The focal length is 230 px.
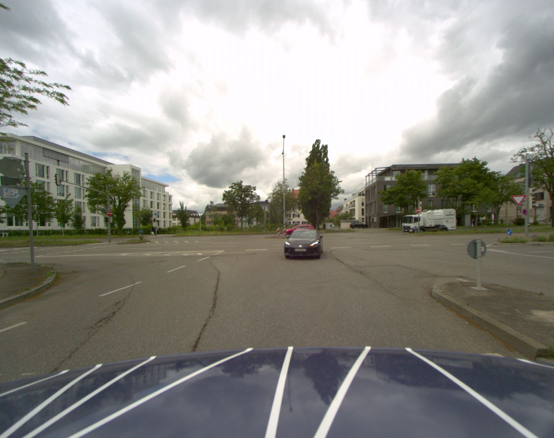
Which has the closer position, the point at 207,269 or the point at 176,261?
the point at 207,269

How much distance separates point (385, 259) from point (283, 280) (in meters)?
4.78

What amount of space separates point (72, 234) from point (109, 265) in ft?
142

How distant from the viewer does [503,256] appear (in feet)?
29.7

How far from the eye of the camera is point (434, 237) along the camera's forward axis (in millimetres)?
19798

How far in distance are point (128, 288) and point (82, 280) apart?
3.00m

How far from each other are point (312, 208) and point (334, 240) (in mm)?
21453

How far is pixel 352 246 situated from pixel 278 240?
10.9 m

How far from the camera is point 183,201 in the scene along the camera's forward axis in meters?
51.4

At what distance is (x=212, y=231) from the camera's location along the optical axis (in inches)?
1768

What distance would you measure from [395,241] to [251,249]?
11272 mm

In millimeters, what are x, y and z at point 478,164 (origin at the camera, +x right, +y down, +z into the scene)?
(32980, -8926, 35704)

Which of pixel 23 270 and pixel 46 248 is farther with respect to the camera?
pixel 46 248

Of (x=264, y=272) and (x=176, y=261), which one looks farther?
(x=176, y=261)

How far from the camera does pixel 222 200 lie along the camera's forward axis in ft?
133

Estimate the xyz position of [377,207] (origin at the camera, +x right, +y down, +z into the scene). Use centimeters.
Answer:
(2263, -250, 4985)

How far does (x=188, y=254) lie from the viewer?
1551 cm

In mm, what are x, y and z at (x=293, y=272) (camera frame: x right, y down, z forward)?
(634, 2000, 8369)

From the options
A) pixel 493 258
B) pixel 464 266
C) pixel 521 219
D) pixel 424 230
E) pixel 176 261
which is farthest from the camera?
pixel 521 219

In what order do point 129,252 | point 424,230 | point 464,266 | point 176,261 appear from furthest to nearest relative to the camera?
point 424,230, point 129,252, point 176,261, point 464,266

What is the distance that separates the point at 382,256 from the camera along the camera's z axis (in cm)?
1038

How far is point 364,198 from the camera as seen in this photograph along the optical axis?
66162 millimetres

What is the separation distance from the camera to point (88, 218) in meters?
63.3
